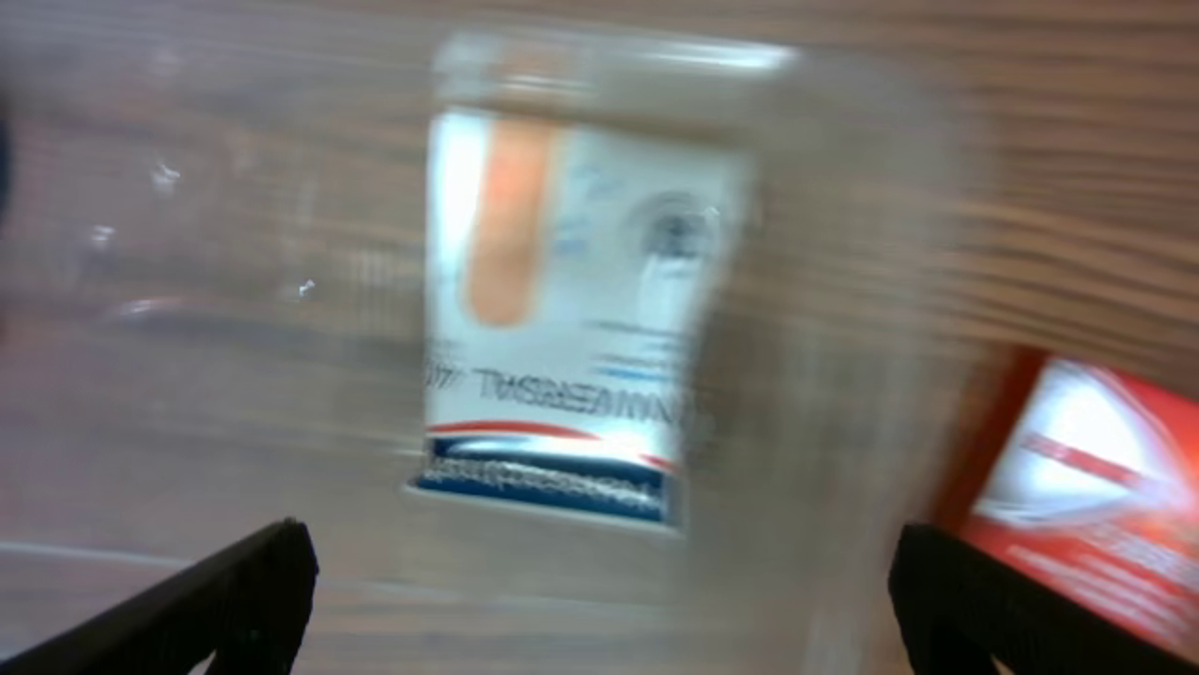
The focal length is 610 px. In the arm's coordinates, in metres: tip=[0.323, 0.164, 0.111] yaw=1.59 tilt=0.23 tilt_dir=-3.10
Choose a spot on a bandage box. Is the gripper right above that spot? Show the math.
Bandage box: at (562, 319)
Going straight down, the gripper lands at: (596, 411)
Gap right in the picture ≈ -0.009 m
Gap up in the picture ≈ 0.025 m
Picture right, in the arm's axes = (cos(yaw), sin(yaw)) = (cos(1.59), sin(1.59)) = (-0.019, 1.000)
Picture up, in the arm's axes = (-sin(yaw), cos(yaw)) = (-1.000, -0.019)
Move = gap right × picture right + gap up × picture up = -0.009 × (-0.019, 1.000) + 0.025 × (-1.000, -0.019) = (-0.025, -0.009) m
Target = tip + move = (0.323, 0.164) + (-0.025, -0.009) = (0.298, 0.155) m
Distance to move = √((-0.025)² + (-0.009)²) = 0.027 m
Lined up (within 0.02 m)? 0.027 ≥ 0.02, so no
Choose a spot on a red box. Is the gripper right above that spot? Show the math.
Red box: at (1068, 488)
Going straight down, the gripper lands at: (596, 411)
Gap right in the picture ≈ 0.141 m
Gap up in the picture ≈ -0.028 m
Picture right, in the arm's axes = (cos(yaw), sin(yaw)) = (cos(1.59), sin(1.59)) = (-0.019, 1.000)
Picture up, in the arm's axes = (-sin(yaw), cos(yaw)) = (-1.000, -0.019)
Move = gap right × picture right + gap up × picture up = 0.141 × (-0.019, 1.000) + (-0.028) × (-1.000, -0.019) = (0.025, 0.142) m
Target = tip + move = (0.323, 0.164) + (0.025, 0.142) = (0.348, 0.306) m
Distance to move = √(0.025² + 0.142²) = 0.144 m
Lined up (within 0.02 m)? 0.144 ≥ 0.02, so no
